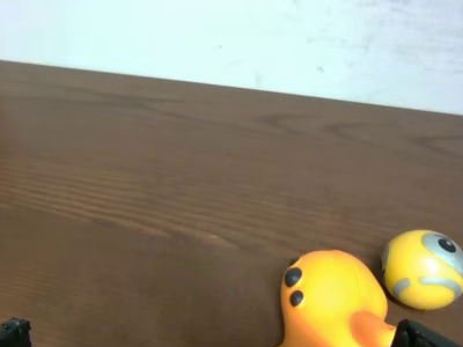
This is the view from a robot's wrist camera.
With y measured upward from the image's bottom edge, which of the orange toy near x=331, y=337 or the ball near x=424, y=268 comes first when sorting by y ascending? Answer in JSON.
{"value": "the orange toy"}
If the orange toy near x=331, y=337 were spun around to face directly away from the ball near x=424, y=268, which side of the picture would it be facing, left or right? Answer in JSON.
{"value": "left"}
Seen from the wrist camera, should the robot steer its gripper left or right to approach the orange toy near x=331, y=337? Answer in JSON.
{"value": "right"}
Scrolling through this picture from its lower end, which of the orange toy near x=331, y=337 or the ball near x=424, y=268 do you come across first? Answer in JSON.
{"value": "the orange toy"}
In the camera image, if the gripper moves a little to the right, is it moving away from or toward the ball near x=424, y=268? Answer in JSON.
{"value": "toward"}
